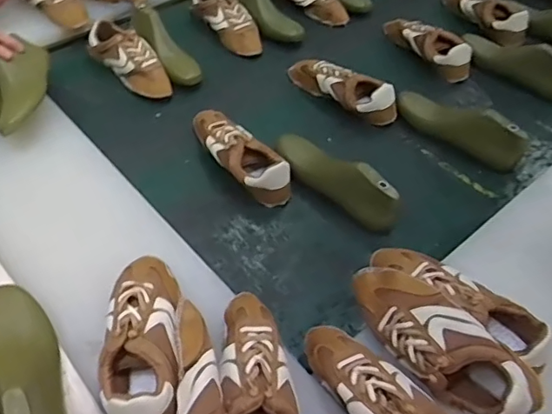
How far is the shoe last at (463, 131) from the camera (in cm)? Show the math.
Edge pixels: (400, 92), (524, 155)
Real size: about 26.0 cm
Size in the image = sqrt((524 - 400)^2 + (155 - 92)^2) = 139 px
Focal length: about 510 px
Distance from the camera = focal length * real size / size in the image = 510 * 26.0 / 139 = 95.4 cm
